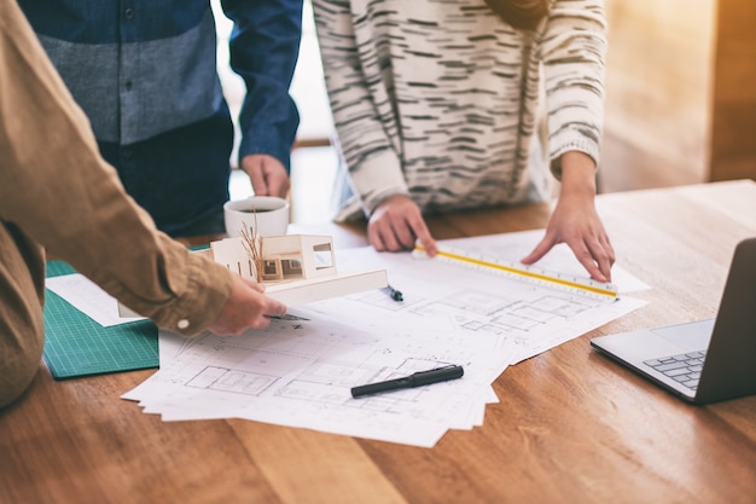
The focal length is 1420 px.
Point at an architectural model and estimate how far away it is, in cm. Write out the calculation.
Position in the image: (292, 266)
Edges: (201, 252), (384, 285)
Apparent size = √((384 − 201)² + (285 − 252)²) = 186 px
Real size ≈ 23.1 cm
Depth = focal length × real size ÷ apparent size = 1420 × 23.1 ÷ 186 = 176.4 cm
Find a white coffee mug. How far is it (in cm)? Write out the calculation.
Position in the image: (256, 216)
Edges: (225, 218), (288, 214)
Apparent size = √((288 − 225)² + (218 − 214)²) = 63 px
Real size ≈ 8.4 cm
Depth = focal length × real size ÷ apparent size = 1420 × 8.4 ÷ 63 = 189.3 cm
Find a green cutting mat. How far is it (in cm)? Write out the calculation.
Position in the image: (92, 339)
Edges: (45, 318), (156, 366)
Apparent size = √((156 − 45)² + (366 − 318)²) = 121 px
Real size ≈ 14.5 cm
Depth = focal length × real size ÷ apparent size = 1420 × 14.5 ÷ 121 = 170.2 cm
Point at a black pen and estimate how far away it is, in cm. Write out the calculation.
Position in the image: (411, 381)
Edges: (352, 393), (464, 370)
Apparent size = √((464 − 352)² + (393 − 370)²) = 114 px
Real size ≈ 12.9 cm
Depth = focal length × real size ÷ apparent size = 1420 × 12.9 ÷ 114 = 160.7 cm
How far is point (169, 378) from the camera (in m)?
1.619
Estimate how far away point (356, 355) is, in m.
1.667
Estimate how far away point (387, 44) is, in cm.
211.3
